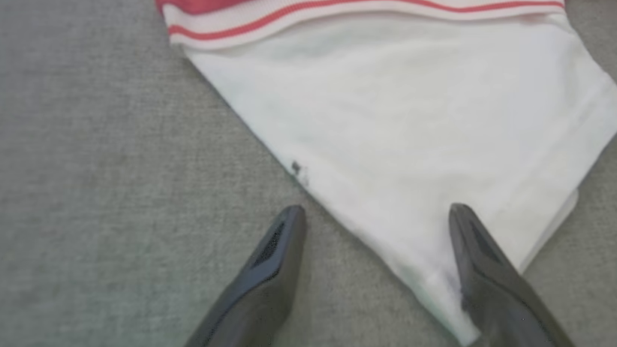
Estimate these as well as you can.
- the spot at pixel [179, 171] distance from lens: 159mm.
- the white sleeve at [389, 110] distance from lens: 170mm.
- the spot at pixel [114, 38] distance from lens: 192mm.
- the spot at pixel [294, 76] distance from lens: 180mm.
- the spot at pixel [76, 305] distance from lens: 128mm.
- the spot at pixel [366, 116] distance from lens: 168mm.
